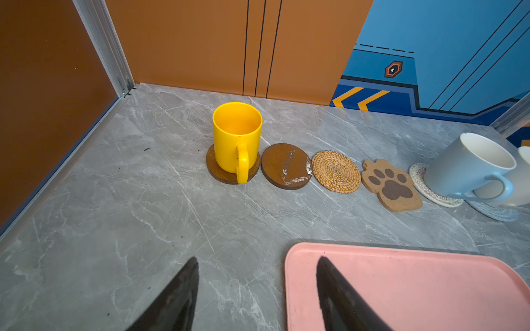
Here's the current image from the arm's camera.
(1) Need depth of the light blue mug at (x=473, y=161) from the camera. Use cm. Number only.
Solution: 31.6
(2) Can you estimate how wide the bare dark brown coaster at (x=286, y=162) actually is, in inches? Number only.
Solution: 4.1
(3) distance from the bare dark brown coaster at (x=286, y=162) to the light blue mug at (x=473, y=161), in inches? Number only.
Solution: 12.5
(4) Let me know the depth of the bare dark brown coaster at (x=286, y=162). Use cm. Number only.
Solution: 38.7
